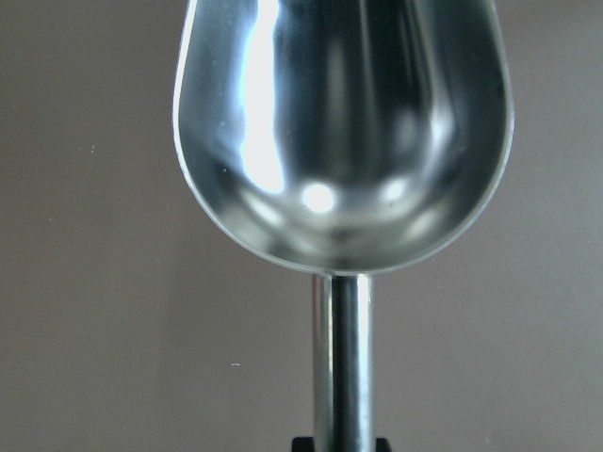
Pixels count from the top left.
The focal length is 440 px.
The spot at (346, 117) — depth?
130 mm

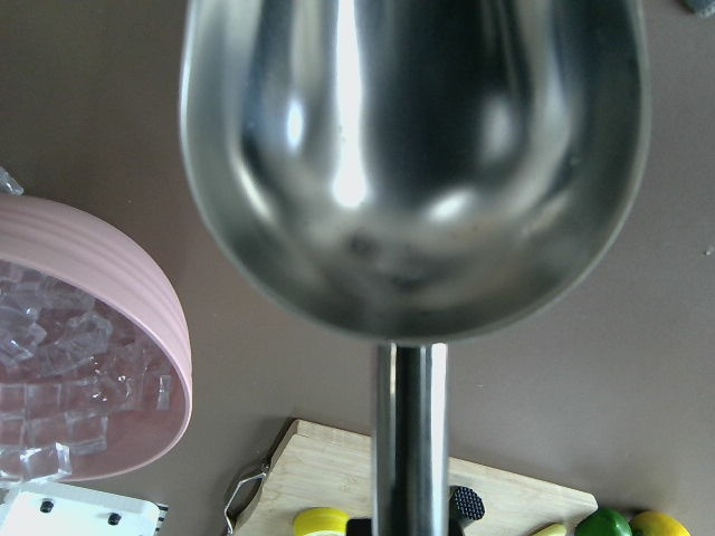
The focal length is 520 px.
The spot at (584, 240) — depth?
113 mm

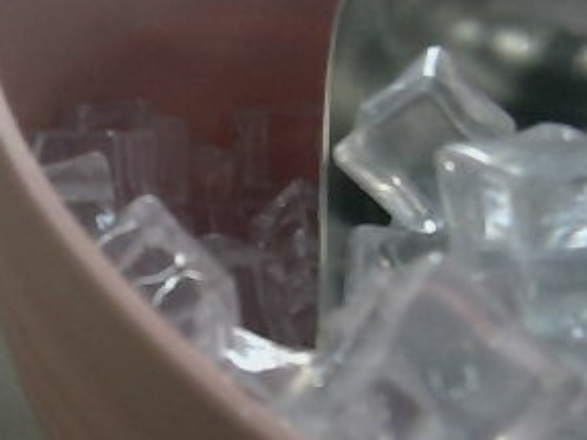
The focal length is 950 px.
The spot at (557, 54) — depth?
225 mm

